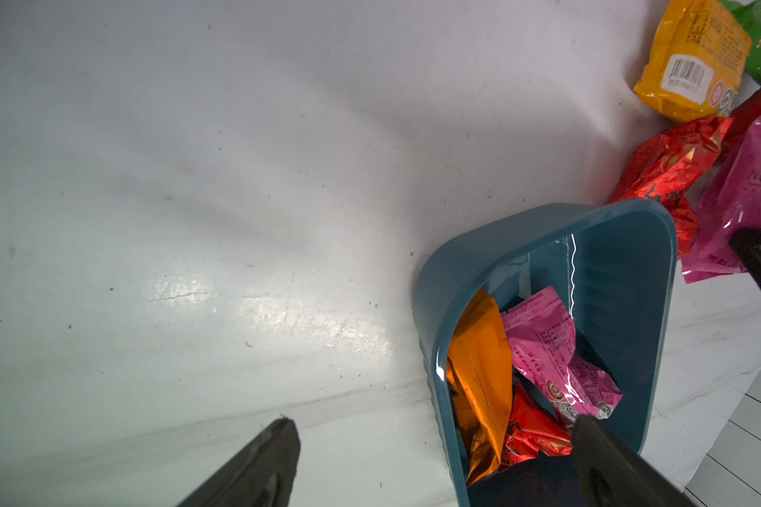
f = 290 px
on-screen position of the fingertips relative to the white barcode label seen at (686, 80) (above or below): below
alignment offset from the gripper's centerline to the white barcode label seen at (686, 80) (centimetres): right: 17.0; up: 10.0
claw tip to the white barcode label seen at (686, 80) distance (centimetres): 24.8
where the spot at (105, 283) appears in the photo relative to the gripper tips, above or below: above
